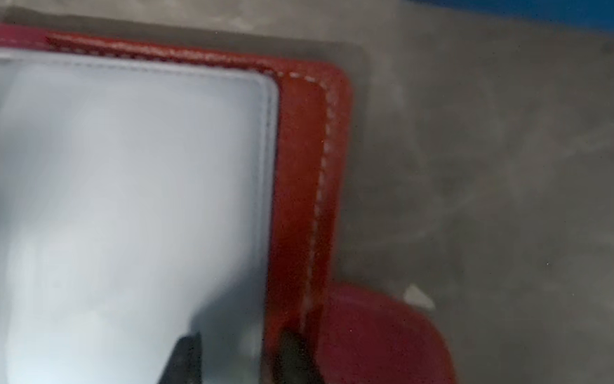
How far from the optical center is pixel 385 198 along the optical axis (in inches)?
3.76

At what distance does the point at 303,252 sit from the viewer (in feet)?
0.317

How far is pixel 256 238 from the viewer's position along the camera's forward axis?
9.4 centimetres

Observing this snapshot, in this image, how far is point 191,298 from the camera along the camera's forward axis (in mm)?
99

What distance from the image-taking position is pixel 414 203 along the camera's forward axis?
9.6 centimetres

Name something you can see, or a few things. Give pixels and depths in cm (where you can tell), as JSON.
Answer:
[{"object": "card holder", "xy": [305, 149], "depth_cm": 8.9}, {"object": "clear sleeve", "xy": [116, 192]}, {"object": "snap tab strap", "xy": [386, 352], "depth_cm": 10.4}]

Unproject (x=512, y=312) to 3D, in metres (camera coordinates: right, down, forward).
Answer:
(0.038, 0.020, 0.103)

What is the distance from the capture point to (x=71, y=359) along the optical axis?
10.5cm

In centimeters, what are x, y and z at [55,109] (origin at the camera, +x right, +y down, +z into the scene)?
(-4.8, -1.5, 8.4)

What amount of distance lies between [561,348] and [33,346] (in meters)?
0.107

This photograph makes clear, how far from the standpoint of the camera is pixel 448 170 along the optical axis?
0.305 ft

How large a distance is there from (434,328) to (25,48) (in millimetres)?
95

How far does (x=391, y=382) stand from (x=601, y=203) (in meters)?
0.050

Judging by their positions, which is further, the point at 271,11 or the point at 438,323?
the point at 438,323

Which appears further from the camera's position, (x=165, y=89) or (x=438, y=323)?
(x=438, y=323)

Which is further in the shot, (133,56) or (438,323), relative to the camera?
(438,323)

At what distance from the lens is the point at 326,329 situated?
0.337 feet

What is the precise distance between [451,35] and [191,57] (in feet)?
0.152
